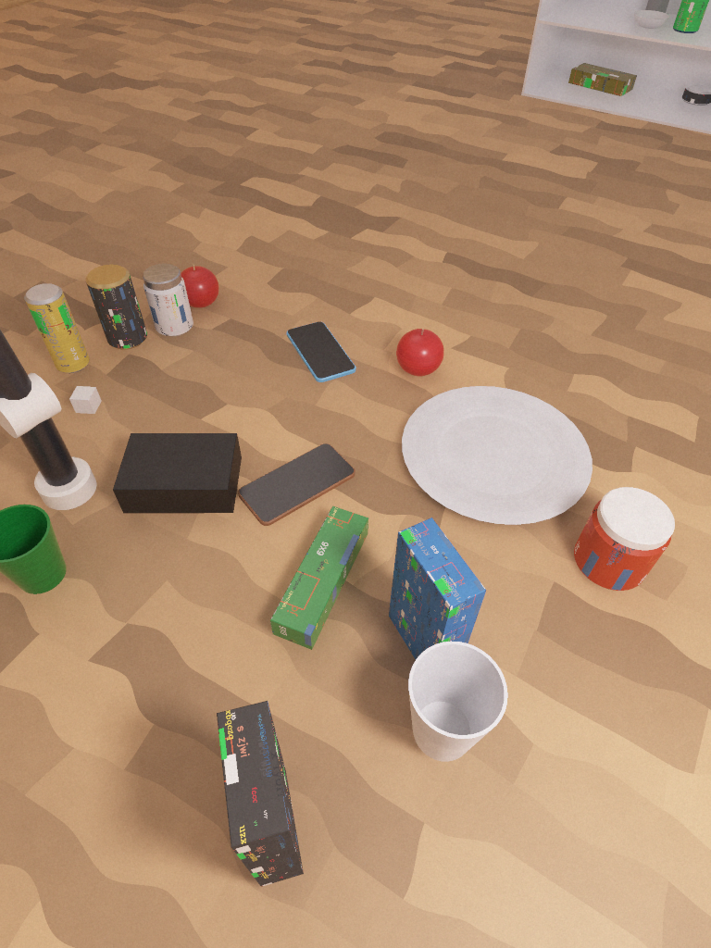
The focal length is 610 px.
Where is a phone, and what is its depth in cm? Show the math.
Location: (295, 484)
Edges: (249, 509), (341, 456)
Apparent span = sqrt((341 - 249)^2 + (509 - 456)^2) = 106 px
True span: about 15.0 cm
Distance from the camera = focal length * true span / apparent span = 610 * 15.0 / 106 = 86.3 cm
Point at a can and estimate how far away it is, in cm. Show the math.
Location: (117, 305)
Edges: (103, 266), (131, 348)
Apparent span = sqrt((131 - 103)^2 + (348 - 266)^2) = 87 px
True span: about 13.2 cm
Distance from the camera = focal length * true span / apparent span = 610 * 13.2 / 87 = 92.6 cm
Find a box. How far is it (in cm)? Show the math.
Location: (179, 473)
Edges: (118, 473), (239, 473)
Apparent span = 239 - 118 = 121 px
True span: about 15.2 cm
Distance from the camera = focal length * true span / apparent span = 610 * 15.2 / 121 = 76.6 cm
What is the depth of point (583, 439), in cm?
87.4
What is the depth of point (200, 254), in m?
1.219
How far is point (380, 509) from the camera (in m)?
0.804
